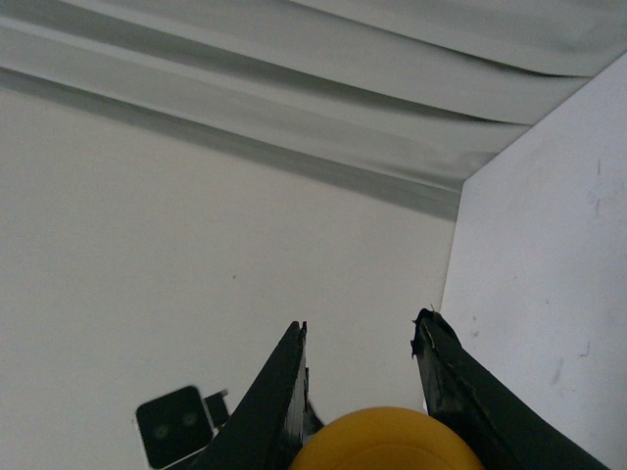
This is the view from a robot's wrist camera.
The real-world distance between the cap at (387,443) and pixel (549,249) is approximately 0.535m.
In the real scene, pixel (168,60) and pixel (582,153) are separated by 0.613m, point to point.
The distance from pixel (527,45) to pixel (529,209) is 0.230m.
